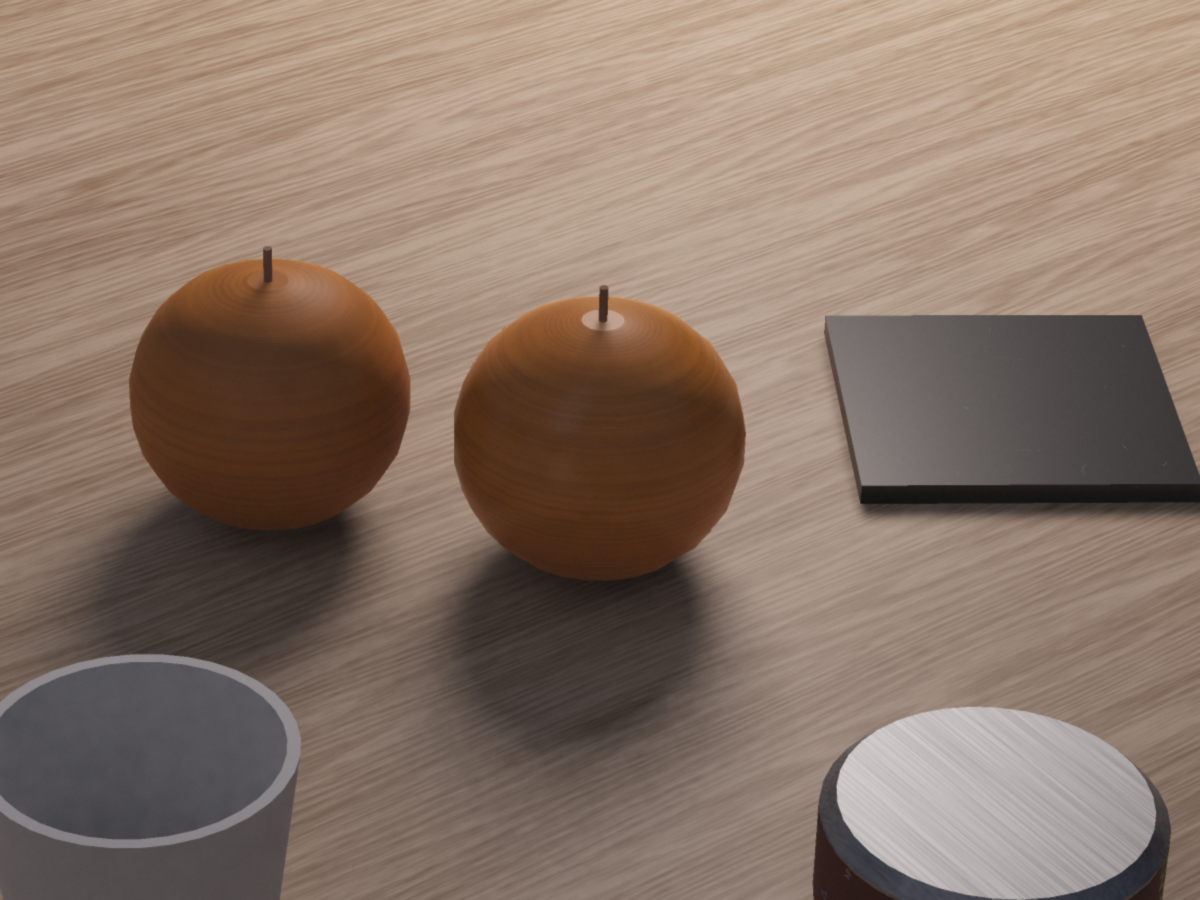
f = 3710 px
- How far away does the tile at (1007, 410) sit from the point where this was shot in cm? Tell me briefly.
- 111.0 centimetres or so.
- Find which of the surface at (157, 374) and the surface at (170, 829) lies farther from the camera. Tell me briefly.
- The surface at (157, 374) is further away.
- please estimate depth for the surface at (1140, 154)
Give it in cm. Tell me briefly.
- About 127.1 centimetres.
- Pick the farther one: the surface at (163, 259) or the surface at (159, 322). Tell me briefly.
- It would be the surface at (163, 259).
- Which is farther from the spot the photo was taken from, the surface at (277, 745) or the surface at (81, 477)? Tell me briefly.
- That's the surface at (81, 477).
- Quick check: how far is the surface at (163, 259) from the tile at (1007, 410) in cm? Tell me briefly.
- Straight line: 27.7 centimetres.
